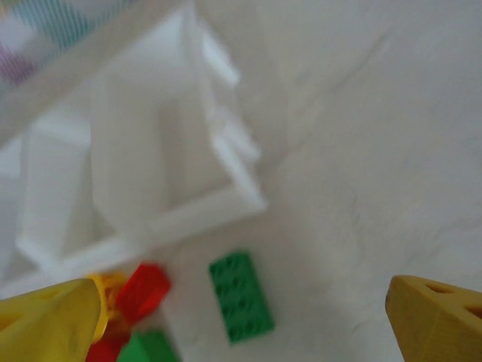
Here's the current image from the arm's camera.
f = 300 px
Prompt: Using pixel coordinates with the origin at the top-left corner, does the green brick at (246,316) have a larger x value than the green lego at (149,346)?
Response: Yes.

Prompt: From the camera's angle, does the green lego at (149,346) head right if it's pushed at the green brick at (246,316)?
Response: Yes.

